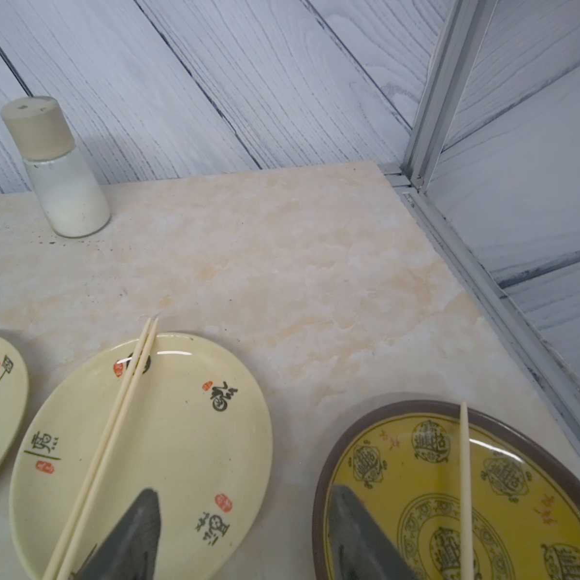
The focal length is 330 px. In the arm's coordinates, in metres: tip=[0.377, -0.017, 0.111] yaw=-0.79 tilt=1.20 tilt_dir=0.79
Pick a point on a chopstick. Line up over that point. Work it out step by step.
Chopstick: at (70, 538)
Spot straight below the gripper: (255, 550)
Gap right in the image ≈ -0.097 m
Gap up in the image ≈ 0.005 m
Image right, in the arm's axes = (cos(yaw), sin(yaw)) = (cos(-0.79), sin(-0.79)) = (0.704, -0.710)
Image up, in the arm's axes = (-sin(yaw), cos(yaw)) = (0.710, 0.704)
Move = gap right · image right + gap up · image up = -0.097 · (0.704, -0.710) + 0.005 · (0.710, 0.704) = (-0.065, 0.072) m
Goal = tip + move = (0.377, -0.017) + (-0.065, 0.072) = (0.312, 0.055) m
Distance to move = √((-0.065)² + 0.072²) = 0.097 m
Already lined up (within 0.02 m)? 0.097 ≥ 0.02, so no
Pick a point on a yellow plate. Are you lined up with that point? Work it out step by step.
Yellow plate: at (547, 534)
Spot straight below the gripper: (255, 550)
Gap right in the image ≈ 0.146 m
Gap up in the image ≈ 0.005 m
Image right, in the arm's axes = (cos(yaw), sin(yaw)) = (cos(-0.79), sin(-0.79)) = (0.704, -0.710)
Image up, in the arm's axes = (-sin(yaw), cos(yaw)) = (0.710, 0.704)
Move = gap right · image right + gap up · image up = 0.146 · (0.704, -0.710) + 0.005 · (0.710, 0.704) = (0.106, -0.100) m
Goal = tip + move = (0.377, -0.017) + (0.106, -0.100) = (0.483, -0.117) m
Distance to move = √(0.106² + (-0.100)²) = 0.146 m
Lined up (within 0.02 m)? 0.146 ≥ 0.02, so no
